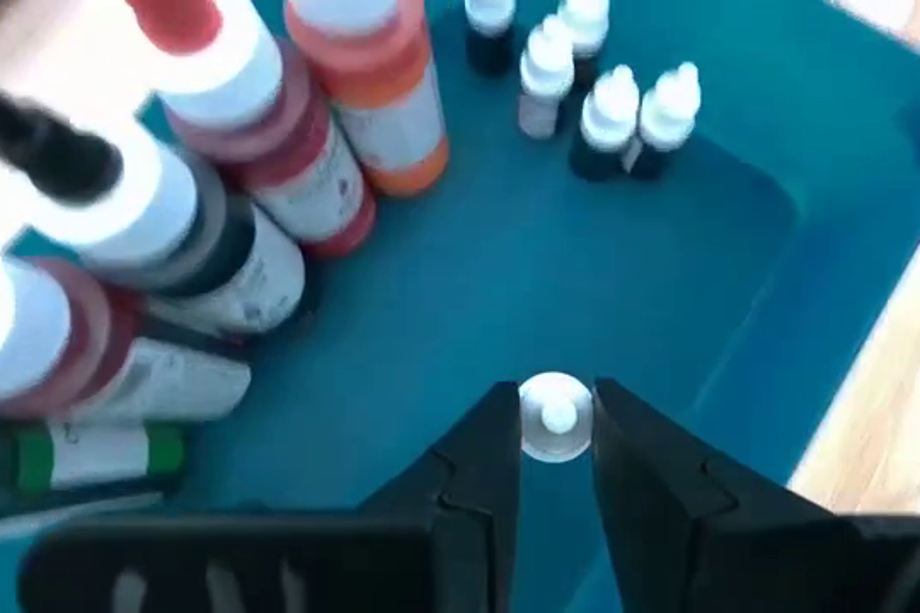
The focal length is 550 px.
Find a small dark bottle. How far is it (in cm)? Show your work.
Pixel: (489, 40)
Endpoints: (467, 38), (513, 38)
Size in pixels = 513 − 467 = 46 px
Physical size ≈ 1.7 cm
Depth = focal length × physical size ÷ size in pixels = 550 × 1.7 ÷ 46 = 20.3 cm
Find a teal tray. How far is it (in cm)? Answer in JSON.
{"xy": [694, 286], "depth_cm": 20.2}
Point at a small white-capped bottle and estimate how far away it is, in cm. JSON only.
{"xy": [670, 101], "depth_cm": 16.9}
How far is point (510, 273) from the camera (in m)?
0.201
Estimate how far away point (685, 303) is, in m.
0.200
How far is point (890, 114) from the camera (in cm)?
16.1
